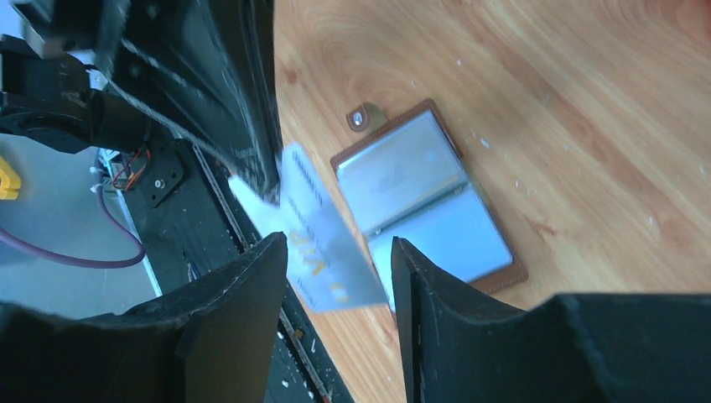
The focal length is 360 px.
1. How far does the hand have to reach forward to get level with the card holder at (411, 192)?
Roughly 10 cm.
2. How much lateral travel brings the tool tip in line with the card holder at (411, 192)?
Looks like 5 cm to the right.
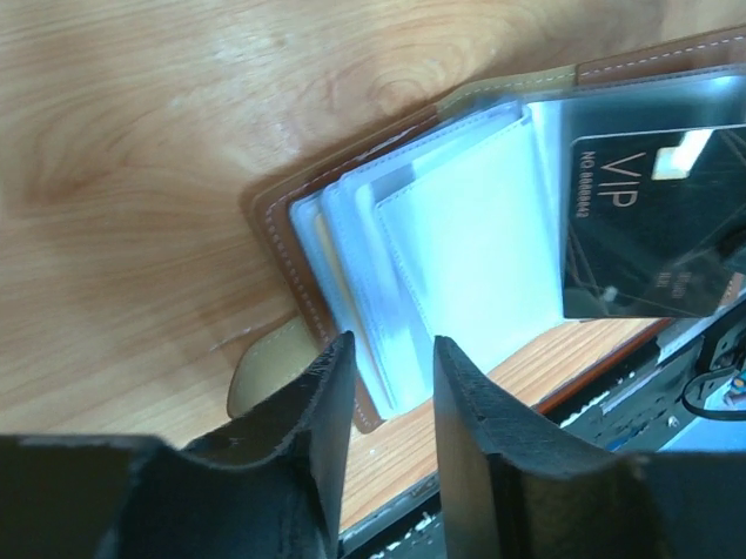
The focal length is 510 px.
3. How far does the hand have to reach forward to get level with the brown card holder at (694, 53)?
Roughly 6 cm.
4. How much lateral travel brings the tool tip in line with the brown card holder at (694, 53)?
Looks like 8 cm to the right.
